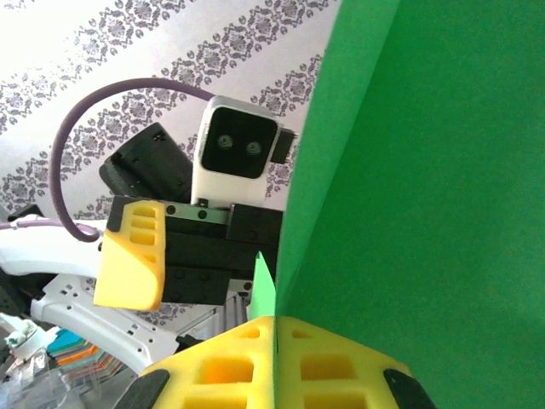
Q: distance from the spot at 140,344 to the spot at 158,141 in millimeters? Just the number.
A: 312
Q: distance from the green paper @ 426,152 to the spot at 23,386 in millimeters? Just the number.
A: 924
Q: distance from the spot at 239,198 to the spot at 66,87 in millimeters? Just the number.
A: 596
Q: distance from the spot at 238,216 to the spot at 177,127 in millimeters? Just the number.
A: 522
